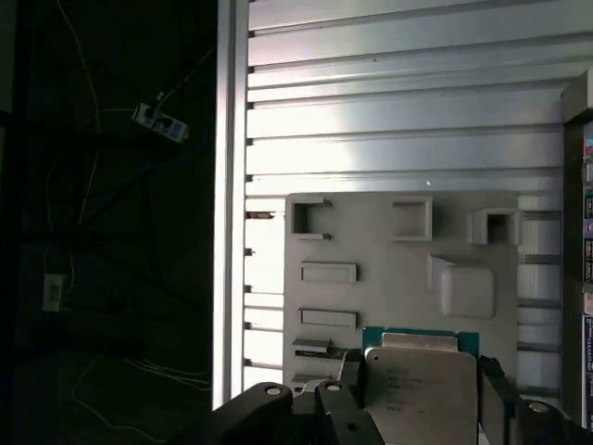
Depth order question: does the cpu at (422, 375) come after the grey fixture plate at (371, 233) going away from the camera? no
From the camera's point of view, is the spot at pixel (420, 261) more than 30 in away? no
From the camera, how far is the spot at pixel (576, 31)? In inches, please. Around 12.5 in.
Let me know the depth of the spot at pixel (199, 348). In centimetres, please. It's about 127.5 cm away.
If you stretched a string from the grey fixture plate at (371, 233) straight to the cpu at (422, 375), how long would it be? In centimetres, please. Approximately 22.0 cm.
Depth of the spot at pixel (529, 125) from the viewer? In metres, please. About 0.327 m from the camera.
